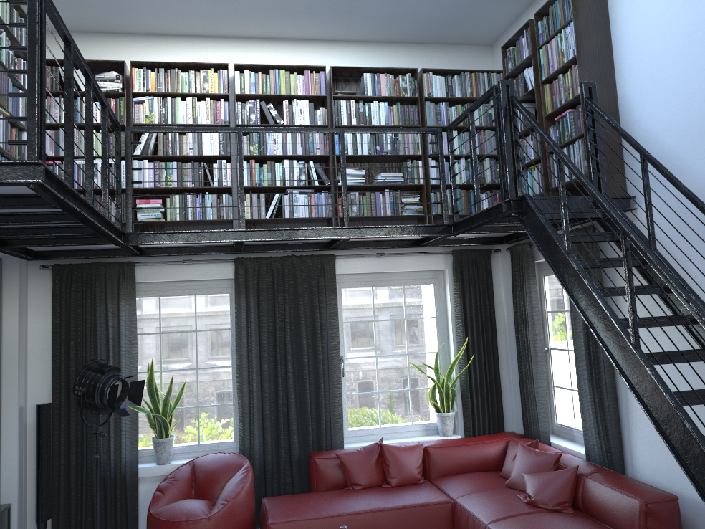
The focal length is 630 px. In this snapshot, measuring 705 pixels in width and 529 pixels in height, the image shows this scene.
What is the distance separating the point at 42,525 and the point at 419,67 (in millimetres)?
5326

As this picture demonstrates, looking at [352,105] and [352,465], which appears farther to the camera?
[352,105]

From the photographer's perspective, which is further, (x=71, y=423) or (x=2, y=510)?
(x=71, y=423)

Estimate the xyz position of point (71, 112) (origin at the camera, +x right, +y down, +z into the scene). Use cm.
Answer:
(-146, -79, 328)

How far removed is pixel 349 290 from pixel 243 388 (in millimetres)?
1367

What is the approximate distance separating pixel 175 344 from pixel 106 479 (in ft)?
4.07

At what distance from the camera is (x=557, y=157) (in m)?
3.72

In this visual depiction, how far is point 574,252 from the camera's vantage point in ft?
16.4

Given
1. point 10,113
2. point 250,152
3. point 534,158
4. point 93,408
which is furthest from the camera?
point 250,152

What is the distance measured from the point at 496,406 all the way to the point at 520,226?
1.83 m

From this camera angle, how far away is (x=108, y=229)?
4.29 m

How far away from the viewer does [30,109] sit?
266 centimetres

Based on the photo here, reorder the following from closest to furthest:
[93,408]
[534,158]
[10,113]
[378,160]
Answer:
[10,113] < [93,408] < [534,158] < [378,160]

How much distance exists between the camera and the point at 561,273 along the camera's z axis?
3771 mm

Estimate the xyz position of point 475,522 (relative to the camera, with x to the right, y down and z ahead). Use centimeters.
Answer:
(87, 182, 456)

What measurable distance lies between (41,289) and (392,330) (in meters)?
3.20

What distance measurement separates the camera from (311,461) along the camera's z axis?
18.2 ft

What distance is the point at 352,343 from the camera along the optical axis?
6.18 metres

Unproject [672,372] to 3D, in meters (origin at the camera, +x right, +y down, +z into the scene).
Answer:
(2.07, 0.70, 4.11)

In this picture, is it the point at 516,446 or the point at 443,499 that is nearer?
the point at 443,499

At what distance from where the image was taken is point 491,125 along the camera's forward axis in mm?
6204

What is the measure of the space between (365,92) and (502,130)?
2056 mm

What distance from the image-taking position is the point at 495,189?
21.1 feet
